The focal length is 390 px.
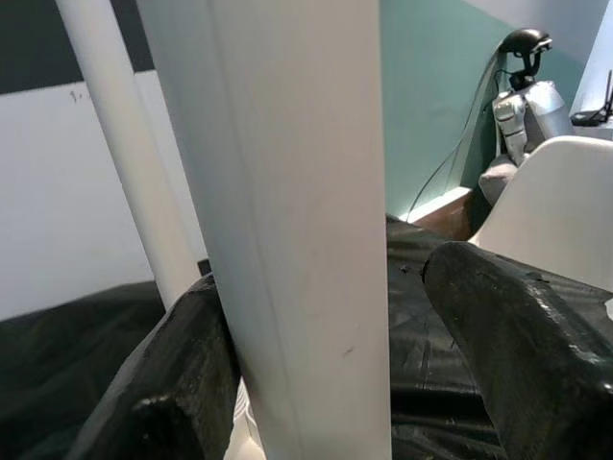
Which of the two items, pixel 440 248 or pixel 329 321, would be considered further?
pixel 440 248

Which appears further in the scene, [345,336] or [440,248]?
[440,248]

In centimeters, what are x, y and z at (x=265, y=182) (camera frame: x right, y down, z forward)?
(-0.6, -0.7, 6.0)

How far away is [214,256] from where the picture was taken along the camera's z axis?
72 mm

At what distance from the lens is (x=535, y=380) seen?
2.41 inches

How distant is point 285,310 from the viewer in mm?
70

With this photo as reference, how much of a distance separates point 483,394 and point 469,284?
0.02 metres

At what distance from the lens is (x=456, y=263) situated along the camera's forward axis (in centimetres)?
8.9

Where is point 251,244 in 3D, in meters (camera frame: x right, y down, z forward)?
(-0.009, 0.002, 0.066)

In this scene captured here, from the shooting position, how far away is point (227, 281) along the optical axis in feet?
0.24

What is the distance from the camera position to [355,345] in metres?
0.07

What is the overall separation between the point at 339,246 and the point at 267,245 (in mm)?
12

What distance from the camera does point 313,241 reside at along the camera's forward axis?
2.54 inches

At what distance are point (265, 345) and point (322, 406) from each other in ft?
0.06

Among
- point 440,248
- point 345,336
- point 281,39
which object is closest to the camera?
point 281,39

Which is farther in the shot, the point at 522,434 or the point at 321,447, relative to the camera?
the point at 321,447

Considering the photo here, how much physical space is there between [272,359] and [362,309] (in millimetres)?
20

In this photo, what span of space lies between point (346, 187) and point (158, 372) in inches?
1.62

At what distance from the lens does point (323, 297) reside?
69 millimetres

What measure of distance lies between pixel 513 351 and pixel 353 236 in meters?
0.03

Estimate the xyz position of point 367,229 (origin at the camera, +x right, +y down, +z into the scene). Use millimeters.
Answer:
(11, 0, 68)

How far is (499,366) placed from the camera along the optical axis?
69 mm

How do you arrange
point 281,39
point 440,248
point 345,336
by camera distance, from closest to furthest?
point 281,39
point 345,336
point 440,248
